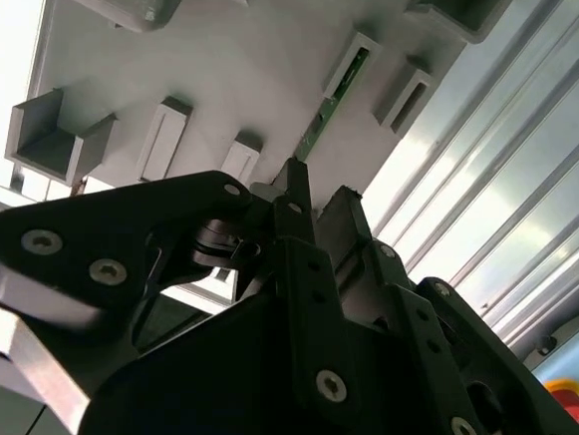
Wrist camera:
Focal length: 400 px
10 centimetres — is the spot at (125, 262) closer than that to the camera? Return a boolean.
True
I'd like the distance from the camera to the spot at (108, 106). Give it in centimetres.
It's 24 centimetres away.
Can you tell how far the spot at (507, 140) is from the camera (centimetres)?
Close to 25 centimetres.
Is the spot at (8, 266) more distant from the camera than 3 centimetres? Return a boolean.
True
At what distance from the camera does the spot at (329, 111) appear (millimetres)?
I'd estimate 219 millimetres.
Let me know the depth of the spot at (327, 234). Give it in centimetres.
It's roughly 15 centimetres from the lens.
